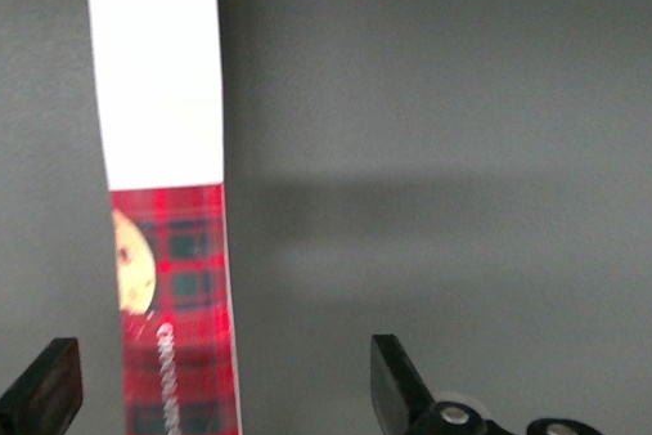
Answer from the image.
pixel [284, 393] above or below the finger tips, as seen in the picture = below
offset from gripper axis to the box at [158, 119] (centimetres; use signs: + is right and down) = -1.9, -7.1
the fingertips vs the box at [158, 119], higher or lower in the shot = lower
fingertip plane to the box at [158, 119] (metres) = 0.007
